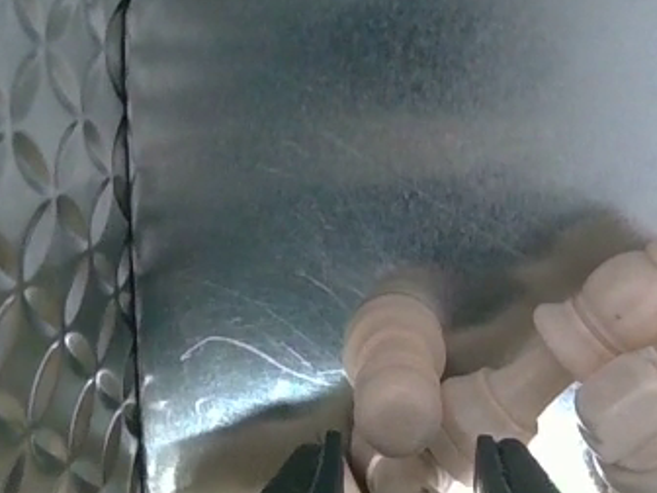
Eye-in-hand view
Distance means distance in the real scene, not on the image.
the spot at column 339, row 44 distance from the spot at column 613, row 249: 5 cm
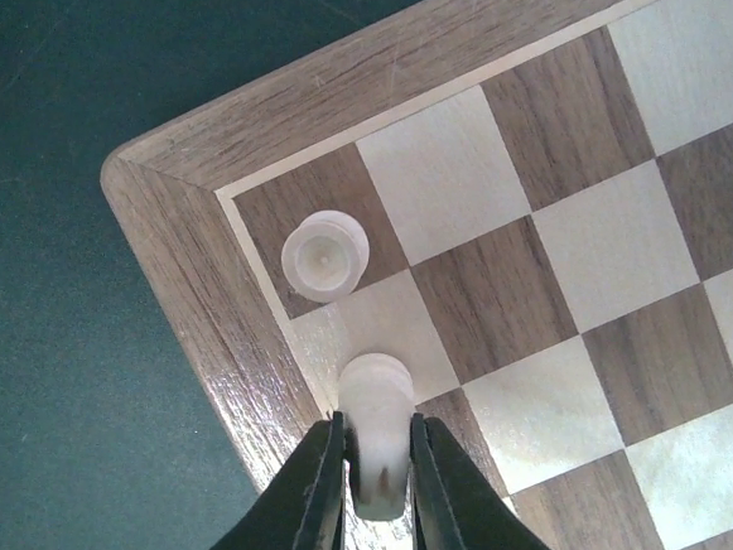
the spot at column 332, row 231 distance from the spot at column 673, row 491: 11 cm
